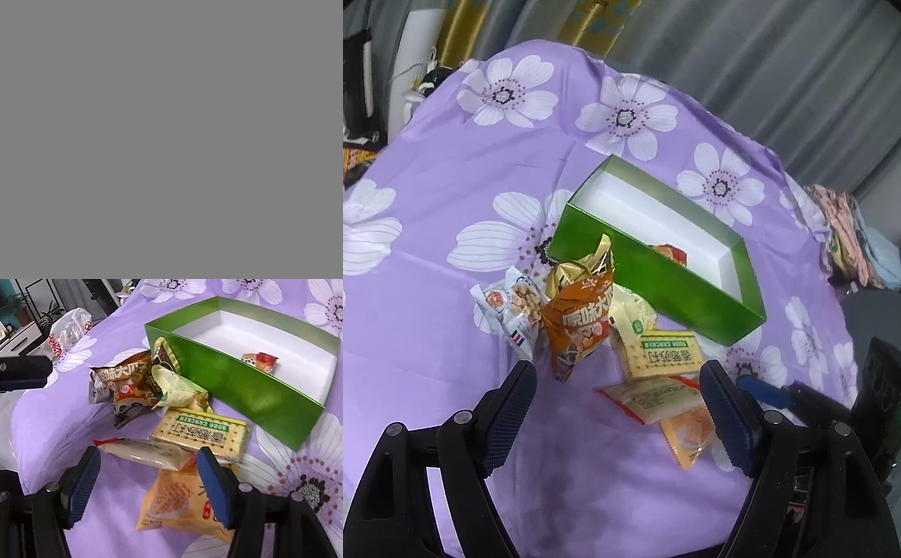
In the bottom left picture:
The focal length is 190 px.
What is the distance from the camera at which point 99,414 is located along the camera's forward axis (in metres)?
0.268

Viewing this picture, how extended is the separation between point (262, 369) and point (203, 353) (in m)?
0.099

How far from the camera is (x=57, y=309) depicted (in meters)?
1.717

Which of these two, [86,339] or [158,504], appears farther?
[86,339]

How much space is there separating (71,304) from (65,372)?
6.652 ft

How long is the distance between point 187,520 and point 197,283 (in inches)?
26.22

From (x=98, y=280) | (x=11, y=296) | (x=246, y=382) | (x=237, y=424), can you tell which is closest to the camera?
(x=246, y=382)

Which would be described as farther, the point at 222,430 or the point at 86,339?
the point at 86,339

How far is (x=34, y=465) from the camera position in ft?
0.733

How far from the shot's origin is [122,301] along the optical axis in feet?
2.078

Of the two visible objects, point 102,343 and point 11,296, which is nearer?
point 102,343

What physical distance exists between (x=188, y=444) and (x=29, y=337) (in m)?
2.180

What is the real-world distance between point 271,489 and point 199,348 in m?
0.171

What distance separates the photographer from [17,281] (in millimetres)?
1140

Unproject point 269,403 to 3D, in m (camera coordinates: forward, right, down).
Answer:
(0.172, 0.099, -0.013)

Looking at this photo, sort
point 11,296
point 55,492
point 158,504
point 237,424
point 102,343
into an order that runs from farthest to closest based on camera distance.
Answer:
1. point 11,296
2. point 102,343
3. point 237,424
4. point 158,504
5. point 55,492

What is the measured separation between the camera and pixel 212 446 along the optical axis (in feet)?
0.621

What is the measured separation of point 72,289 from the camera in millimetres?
1468

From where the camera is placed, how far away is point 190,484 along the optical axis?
15.6 cm

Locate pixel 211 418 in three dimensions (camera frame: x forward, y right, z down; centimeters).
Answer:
(21.2, 4.6, 0.0)

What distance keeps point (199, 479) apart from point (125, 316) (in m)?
0.519

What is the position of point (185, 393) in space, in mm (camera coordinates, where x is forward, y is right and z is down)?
(214, 17, -28)

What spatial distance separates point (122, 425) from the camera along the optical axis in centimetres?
24.9
